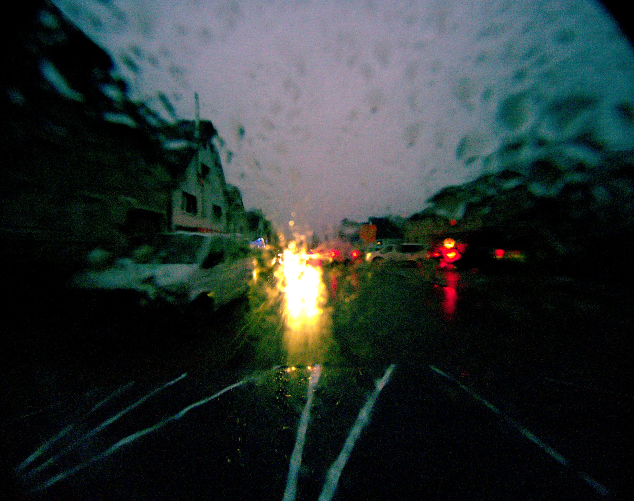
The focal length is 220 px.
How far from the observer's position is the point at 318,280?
1203 centimetres

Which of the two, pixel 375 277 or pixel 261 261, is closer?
pixel 261 261

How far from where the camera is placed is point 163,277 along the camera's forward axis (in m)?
3.61

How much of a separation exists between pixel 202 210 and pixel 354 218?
46.8 ft

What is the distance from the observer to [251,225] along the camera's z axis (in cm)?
4492

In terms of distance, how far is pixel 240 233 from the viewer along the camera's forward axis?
2967 centimetres

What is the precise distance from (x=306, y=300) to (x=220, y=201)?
1545cm

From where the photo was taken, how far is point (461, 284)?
10.2 meters

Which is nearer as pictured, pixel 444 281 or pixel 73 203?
pixel 73 203

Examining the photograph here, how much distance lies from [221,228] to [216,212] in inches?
57.9

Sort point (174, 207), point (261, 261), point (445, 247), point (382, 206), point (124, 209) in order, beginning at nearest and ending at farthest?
point (124, 209), point (174, 207), point (261, 261), point (382, 206), point (445, 247)

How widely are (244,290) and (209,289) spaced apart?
2.16 meters

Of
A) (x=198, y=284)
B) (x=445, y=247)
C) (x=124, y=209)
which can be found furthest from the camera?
(x=445, y=247)

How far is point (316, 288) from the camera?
9838 millimetres

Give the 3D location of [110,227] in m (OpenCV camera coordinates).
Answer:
(-8.18, -1.01, 8.77)

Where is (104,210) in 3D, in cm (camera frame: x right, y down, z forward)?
(-821, -163, 857)

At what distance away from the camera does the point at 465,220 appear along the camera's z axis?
98.3 feet

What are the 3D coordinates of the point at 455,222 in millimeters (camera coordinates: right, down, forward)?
(16405, -3594, 26707)

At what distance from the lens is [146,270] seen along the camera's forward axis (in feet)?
11.4

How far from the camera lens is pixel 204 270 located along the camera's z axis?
427 centimetres

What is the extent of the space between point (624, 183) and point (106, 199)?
152 feet

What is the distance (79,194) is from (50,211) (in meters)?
1.01

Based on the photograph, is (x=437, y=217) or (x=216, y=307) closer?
(x=216, y=307)
